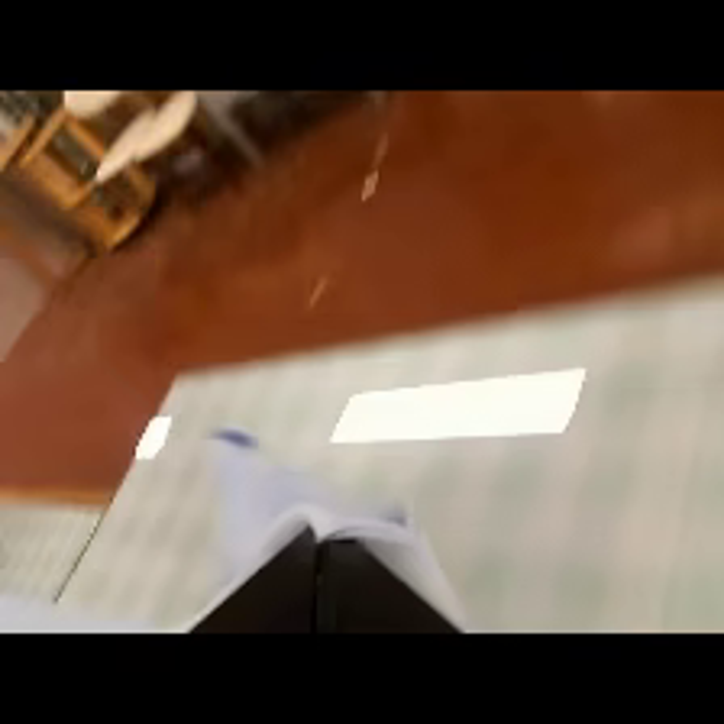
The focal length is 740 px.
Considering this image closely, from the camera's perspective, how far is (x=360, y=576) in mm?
158

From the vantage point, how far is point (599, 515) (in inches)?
20.08

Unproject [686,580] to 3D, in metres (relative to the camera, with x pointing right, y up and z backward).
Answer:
(0.228, -0.109, -0.455)

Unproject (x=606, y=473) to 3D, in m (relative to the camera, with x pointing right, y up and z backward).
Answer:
(0.205, -0.050, -0.521)

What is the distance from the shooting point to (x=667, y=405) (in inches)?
20.24

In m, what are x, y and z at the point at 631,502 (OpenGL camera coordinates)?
(0.214, -0.067, -0.499)

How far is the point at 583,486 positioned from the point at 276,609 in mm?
436

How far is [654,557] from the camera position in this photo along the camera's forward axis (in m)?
0.474

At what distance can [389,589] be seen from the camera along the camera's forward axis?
15.0cm

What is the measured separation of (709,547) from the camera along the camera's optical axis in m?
0.456

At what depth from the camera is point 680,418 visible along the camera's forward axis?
50.4cm

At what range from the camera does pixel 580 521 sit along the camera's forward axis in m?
0.516

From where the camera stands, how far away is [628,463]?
0.513 metres
